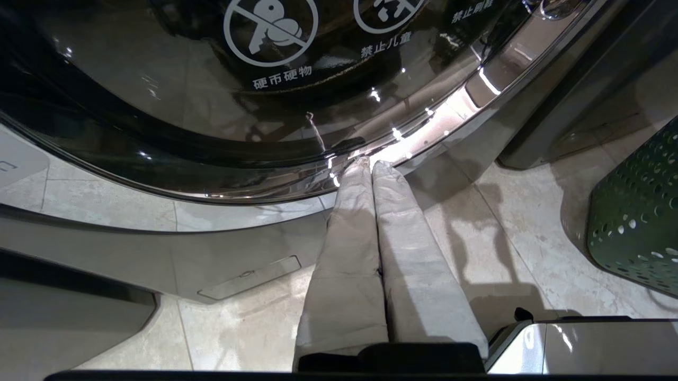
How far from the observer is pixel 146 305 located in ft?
2.06

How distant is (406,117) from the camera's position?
346 mm

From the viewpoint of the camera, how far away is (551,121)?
622 mm

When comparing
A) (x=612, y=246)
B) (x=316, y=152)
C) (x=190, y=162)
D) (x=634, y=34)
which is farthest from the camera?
(x=612, y=246)

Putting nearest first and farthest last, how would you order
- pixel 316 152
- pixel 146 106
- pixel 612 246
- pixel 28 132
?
pixel 28 132 → pixel 146 106 → pixel 316 152 → pixel 612 246

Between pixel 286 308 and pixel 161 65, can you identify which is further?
pixel 286 308

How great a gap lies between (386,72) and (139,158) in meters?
0.19

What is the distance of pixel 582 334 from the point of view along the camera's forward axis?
0.42 m

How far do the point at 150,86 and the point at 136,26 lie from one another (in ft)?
0.14

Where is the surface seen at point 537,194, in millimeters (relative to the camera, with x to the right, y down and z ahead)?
(442, 2, 775)

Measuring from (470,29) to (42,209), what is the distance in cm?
33.7

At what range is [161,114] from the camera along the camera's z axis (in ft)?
0.75

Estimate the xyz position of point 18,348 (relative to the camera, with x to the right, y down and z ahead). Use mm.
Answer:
(-414, 201, 447)

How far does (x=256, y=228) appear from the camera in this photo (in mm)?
413

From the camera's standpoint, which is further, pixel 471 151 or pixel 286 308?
pixel 286 308

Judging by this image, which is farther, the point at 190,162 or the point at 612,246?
the point at 612,246

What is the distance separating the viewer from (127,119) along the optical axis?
0.22 meters

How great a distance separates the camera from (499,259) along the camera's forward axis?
717 mm

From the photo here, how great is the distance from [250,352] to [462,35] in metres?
0.62

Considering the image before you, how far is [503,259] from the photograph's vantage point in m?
0.72

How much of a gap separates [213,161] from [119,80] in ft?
0.32

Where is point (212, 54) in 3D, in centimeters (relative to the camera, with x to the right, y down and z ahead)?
(-7.2, -7.9, 19.8)

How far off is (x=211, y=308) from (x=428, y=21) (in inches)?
25.01
